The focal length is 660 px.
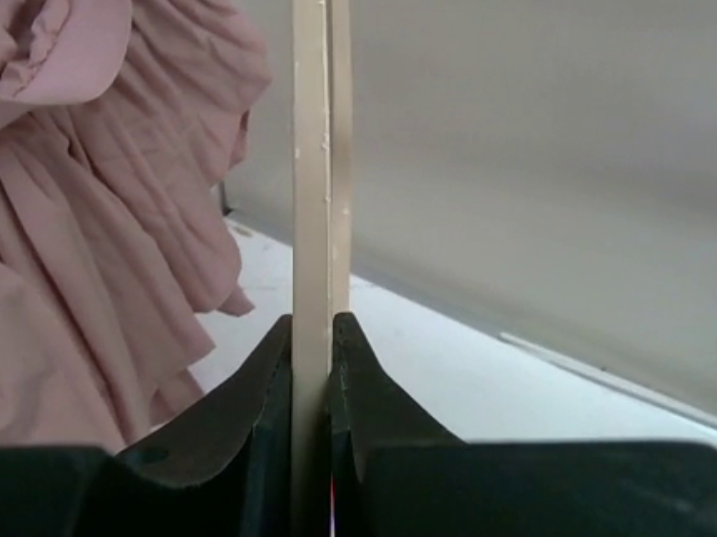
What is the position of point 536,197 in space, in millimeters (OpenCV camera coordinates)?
(165, -67, 614)

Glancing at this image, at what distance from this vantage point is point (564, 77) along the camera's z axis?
20.60 inches

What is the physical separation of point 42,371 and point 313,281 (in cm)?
17.1

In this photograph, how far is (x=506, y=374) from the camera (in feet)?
2.23

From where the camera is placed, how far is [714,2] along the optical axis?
43.4cm

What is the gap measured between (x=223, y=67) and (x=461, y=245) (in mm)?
370

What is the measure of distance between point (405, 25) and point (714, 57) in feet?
0.80

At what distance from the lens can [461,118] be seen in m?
0.60

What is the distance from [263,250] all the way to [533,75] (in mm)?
404

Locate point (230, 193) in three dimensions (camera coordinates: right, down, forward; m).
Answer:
(-0.170, -0.099, 0.864)

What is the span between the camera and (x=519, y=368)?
0.68 m

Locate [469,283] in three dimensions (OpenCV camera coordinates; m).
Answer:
(0.124, 0.016, 0.742)

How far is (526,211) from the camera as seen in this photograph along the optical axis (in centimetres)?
63.2

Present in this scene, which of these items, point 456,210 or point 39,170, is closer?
point 39,170

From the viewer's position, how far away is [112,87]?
0.31m

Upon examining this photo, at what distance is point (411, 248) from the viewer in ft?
2.48

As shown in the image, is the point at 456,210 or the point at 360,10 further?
the point at 456,210

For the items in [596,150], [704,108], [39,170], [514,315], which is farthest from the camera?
[514,315]

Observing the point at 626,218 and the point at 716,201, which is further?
the point at 626,218

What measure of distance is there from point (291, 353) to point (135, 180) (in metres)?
0.24

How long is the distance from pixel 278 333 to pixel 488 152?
1.686ft

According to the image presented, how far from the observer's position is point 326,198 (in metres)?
0.11

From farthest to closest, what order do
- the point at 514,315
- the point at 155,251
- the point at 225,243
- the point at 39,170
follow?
the point at 514,315 → the point at 225,243 → the point at 155,251 → the point at 39,170
